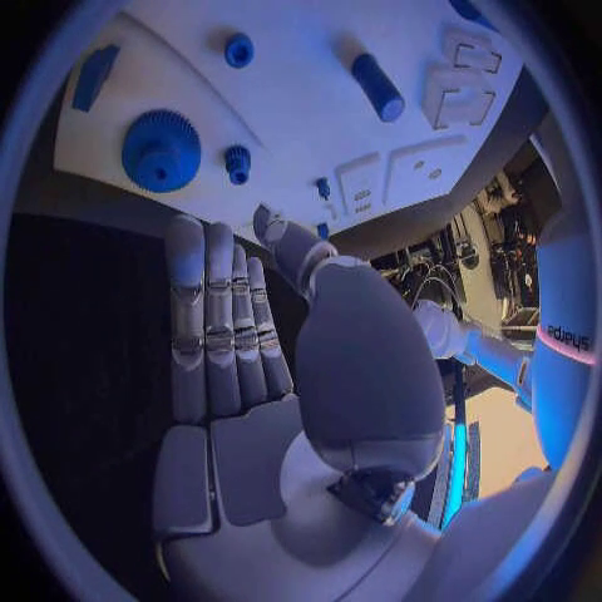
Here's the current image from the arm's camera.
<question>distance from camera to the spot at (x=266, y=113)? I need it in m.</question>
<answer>0.091 m.</answer>
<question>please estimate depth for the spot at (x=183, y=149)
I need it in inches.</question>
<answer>3.2 in.</answer>
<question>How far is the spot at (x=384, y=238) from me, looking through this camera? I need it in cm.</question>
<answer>43.2 cm.</answer>
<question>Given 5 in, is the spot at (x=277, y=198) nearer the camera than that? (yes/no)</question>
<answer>No.</answer>
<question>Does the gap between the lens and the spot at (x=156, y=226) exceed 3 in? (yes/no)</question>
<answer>Yes.</answer>
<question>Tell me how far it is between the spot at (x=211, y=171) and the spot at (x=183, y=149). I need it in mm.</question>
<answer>43 mm.</answer>
